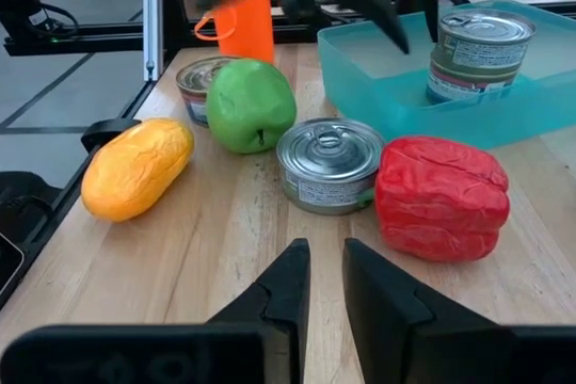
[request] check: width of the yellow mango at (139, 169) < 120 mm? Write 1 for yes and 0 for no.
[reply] 1
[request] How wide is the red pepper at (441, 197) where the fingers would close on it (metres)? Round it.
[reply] My estimate is 0.07 m.
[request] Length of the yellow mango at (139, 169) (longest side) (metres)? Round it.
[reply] Maybe 0.10 m.
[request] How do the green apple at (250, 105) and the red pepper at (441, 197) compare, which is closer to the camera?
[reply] The red pepper is closest.
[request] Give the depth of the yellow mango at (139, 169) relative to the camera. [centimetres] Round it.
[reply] 25 cm or so.
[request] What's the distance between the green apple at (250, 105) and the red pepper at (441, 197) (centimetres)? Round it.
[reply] Roughly 16 cm.
